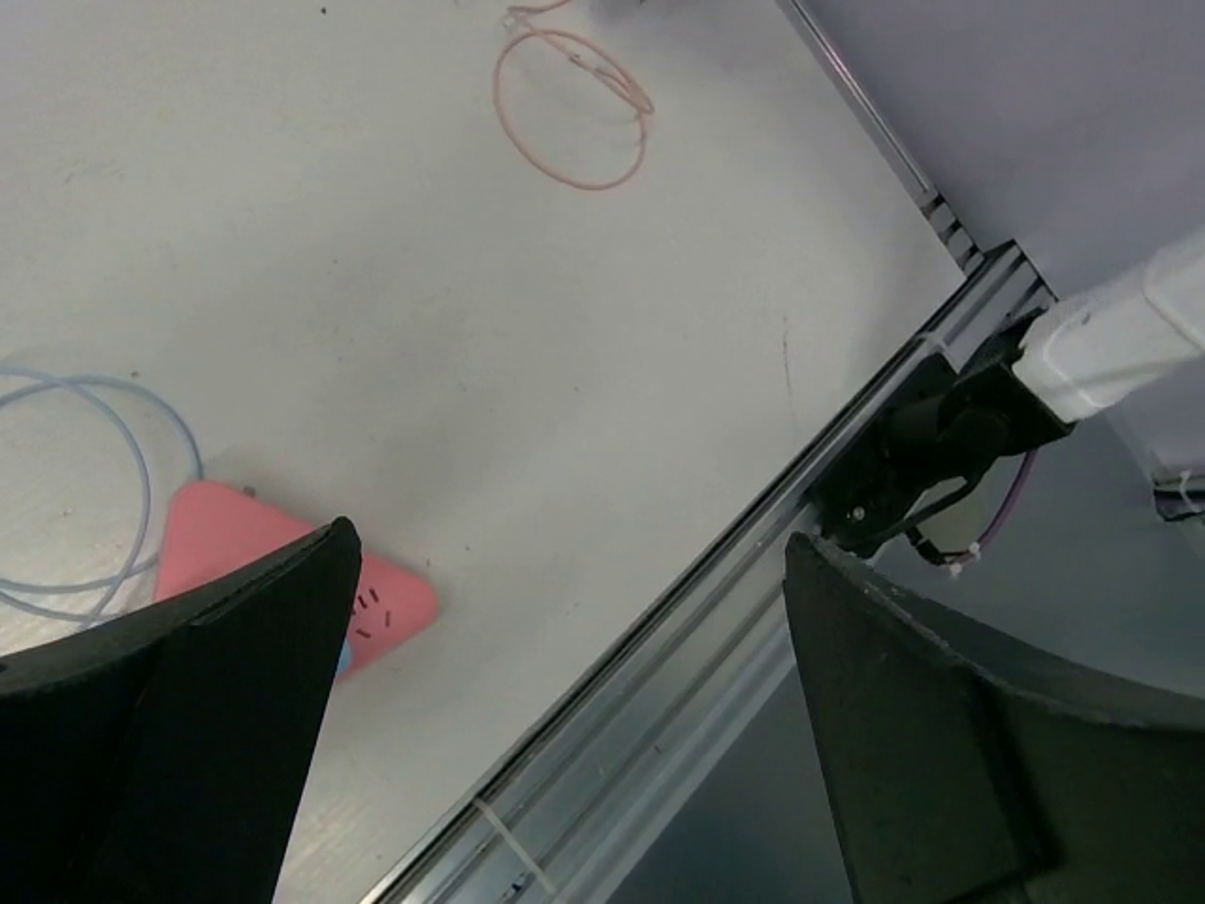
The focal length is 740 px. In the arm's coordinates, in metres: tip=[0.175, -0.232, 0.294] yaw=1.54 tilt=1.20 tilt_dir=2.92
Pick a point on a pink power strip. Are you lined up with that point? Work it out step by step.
Pink power strip: pixel (219, 528)
Spot straight below the gripper: (370, 615)
Error right in the image ≈ -0.073 m
Error up in the image ≈ 0.035 m
Image right, in the arm's axes = (cos(yaw), sin(yaw)) = (cos(1.54), sin(1.54)) = (0.031, 1.000)
Image up, in the arm's axes = (-sin(yaw), cos(yaw)) = (-1.000, 0.031)
Move = error right · image right + error up · image up = -0.073 · (0.031, 1.000) + 0.035 · (-1.000, 0.031) = (-0.037, -0.072) m
Goal = tip + move = (0.175, -0.232) + (-0.037, -0.072) = (0.138, -0.304) m
Length of the move = √((-0.037)² + (-0.072)²) = 0.081 m
Lined up (within 0.02 m)? 0.081 ≥ 0.02, so no
